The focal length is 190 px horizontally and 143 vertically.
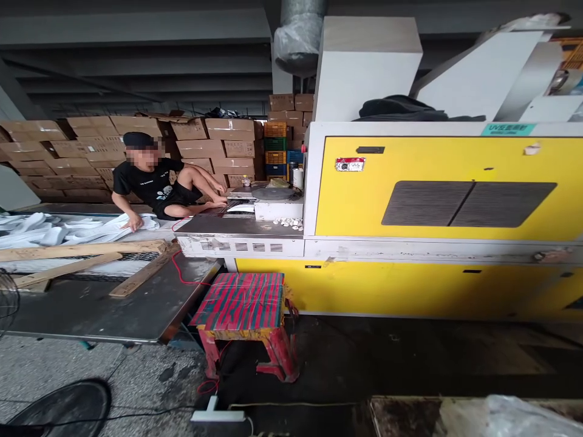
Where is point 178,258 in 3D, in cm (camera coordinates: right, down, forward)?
(-63.4, 29.6, 105.9)

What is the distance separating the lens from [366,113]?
28.28 inches

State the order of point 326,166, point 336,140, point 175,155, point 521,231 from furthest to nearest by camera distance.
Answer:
point 175,155
point 521,231
point 326,166
point 336,140

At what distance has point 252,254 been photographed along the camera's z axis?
96.0 cm

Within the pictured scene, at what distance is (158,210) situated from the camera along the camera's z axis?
5.139 ft

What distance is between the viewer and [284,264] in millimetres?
1003

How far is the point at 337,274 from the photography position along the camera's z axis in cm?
103.0

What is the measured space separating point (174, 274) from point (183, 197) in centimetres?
104.5

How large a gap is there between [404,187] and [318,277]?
0.731 metres

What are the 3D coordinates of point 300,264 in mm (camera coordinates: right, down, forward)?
(47, 322, 994)

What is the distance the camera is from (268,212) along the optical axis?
0.996 m

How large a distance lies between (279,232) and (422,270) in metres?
0.788

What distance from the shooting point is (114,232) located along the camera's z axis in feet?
4.164

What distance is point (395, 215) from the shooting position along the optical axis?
772 millimetres

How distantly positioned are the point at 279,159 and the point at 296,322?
131.28 inches

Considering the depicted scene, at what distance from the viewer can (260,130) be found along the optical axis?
3172mm

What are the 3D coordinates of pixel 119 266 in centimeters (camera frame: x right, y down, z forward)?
(-90.9, 33.4, 99.0)

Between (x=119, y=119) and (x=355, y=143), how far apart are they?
3347 millimetres

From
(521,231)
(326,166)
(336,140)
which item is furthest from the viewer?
(521,231)

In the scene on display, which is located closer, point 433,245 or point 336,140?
point 336,140

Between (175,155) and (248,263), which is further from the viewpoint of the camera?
(175,155)

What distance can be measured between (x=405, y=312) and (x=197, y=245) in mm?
1415
